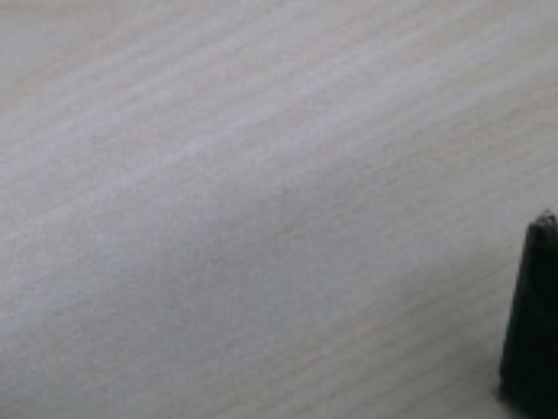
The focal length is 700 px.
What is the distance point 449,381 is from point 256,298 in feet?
0.097

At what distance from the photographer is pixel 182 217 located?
11.2 centimetres

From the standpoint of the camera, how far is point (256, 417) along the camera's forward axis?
0.326ft

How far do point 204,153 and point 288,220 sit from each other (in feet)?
0.060

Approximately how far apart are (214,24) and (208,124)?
22 mm

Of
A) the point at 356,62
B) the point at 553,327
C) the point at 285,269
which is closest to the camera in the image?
the point at 553,327

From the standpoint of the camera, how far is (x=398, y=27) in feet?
0.452

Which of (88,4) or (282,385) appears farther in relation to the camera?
(88,4)

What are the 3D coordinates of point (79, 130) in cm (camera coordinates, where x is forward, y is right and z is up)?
(11.6, -3.4, 1.4)

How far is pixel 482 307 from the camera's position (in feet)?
0.372

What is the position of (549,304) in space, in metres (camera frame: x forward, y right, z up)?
(0.088, 0.030, -0.011)

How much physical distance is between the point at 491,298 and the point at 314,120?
4.0 cm

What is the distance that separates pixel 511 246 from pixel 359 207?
2.4cm

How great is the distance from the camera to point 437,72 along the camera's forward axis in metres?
0.134

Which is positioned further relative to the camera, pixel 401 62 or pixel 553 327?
pixel 401 62

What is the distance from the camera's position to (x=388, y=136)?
0.126m

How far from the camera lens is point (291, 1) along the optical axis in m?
0.137

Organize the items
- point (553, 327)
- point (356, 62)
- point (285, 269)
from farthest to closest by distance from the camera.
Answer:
point (356, 62)
point (285, 269)
point (553, 327)

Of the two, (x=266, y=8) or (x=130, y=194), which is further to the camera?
(x=266, y=8)

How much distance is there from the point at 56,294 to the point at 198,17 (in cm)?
6.0

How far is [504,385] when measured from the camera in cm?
10.7

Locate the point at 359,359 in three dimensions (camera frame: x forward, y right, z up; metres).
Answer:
(0.106, 0.011, -0.022)

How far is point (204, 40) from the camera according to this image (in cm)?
13.0
